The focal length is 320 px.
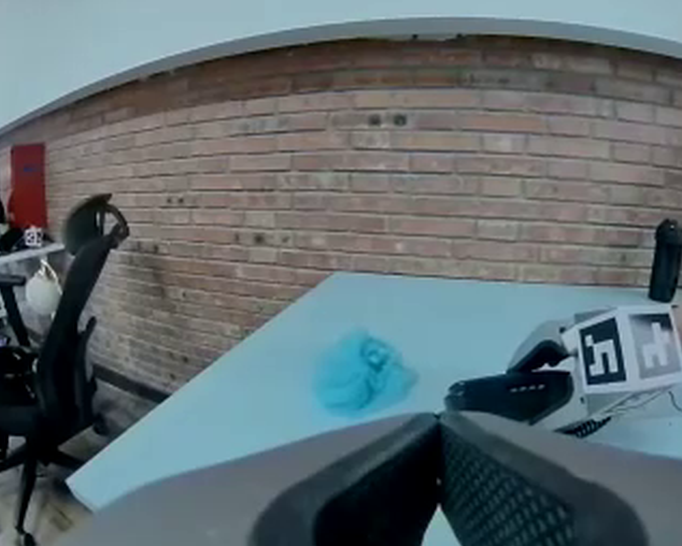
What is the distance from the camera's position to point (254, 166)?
0.985 metres

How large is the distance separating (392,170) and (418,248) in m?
0.223

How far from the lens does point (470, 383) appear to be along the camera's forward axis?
13.35 inches

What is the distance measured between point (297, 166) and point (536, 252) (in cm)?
71.4

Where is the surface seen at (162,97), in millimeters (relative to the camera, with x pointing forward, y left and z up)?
(1059, 665, 598)

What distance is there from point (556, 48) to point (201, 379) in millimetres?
1033

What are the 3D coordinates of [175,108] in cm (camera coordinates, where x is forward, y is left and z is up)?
(104.8, 59.7, 54.7)

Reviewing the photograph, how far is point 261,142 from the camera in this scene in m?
0.957

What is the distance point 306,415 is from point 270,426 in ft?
0.146

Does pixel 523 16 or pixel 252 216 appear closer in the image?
pixel 523 16

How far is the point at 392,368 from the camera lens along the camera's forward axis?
428 mm

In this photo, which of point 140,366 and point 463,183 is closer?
point 463,183

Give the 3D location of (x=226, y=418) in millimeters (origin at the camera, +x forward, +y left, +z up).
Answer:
(391, 143, -175)

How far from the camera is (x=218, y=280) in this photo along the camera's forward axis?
1149mm

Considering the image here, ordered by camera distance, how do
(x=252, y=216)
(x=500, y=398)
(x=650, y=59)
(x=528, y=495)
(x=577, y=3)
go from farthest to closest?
1. (x=252, y=216)
2. (x=650, y=59)
3. (x=577, y=3)
4. (x=500, y=398)
5. (x=528, y=495)

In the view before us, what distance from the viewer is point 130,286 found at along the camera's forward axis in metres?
1.354

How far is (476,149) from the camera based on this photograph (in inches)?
29.16

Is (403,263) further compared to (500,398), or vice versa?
(403,263)

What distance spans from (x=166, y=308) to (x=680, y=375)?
1.476 meters

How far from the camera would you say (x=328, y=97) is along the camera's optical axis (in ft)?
2.782

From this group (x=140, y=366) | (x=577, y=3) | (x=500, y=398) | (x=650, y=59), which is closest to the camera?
(x=500, y=398)

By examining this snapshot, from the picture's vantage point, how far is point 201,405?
41.6 cm

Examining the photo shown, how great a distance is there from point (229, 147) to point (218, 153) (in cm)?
4.8
